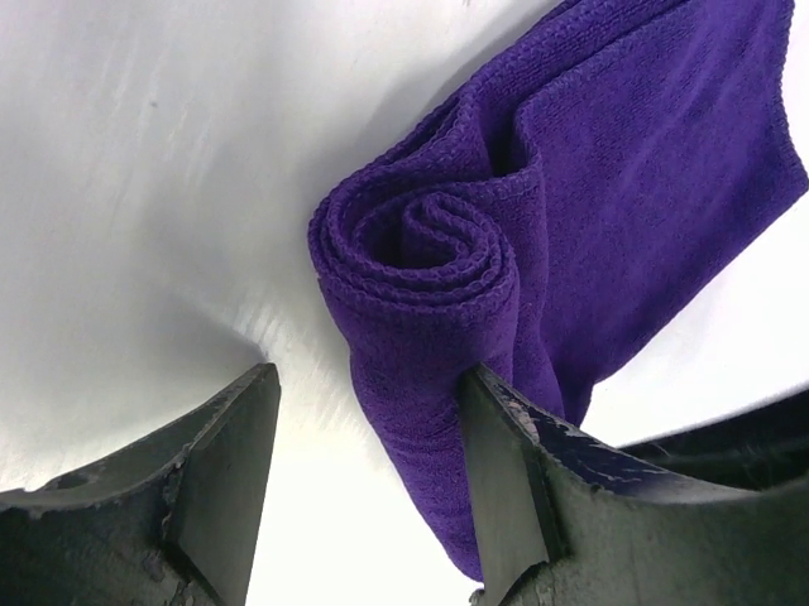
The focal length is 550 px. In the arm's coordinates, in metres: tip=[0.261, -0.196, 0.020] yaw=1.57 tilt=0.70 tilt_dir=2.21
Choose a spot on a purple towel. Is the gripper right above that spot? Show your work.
Purple towel: at (535, 215)
Where the gripper would land: (364, 372)
Error right in the image ~ 0.052 m
Error up in the image ~ 0.037 m
Image right, in the arm's axes = (cos(yaw), sin(yaw)) = (cos(1.57), sin(1.57)) = (0.001, 1.000)
Image up, in the arm's axes = (-sin(yaw), cos(yaw)) = (-1.000, 0.001)
Move = error right * image right + error up * image up = 0.052 * (0.001, 1.000) + 0.037 * (-1.000, 0.001) = (-0.037, 0.052) m
Goal = tip + move = (0.261, -0.196) + (-0.037, 0.052) = (0.224, -0.144) m
Distance to move = sqrt((-0.037)**2 + 0.052**2) = 0.064 m
Lined up (within 0.02 m)? 0.064 >= 0.02, so no
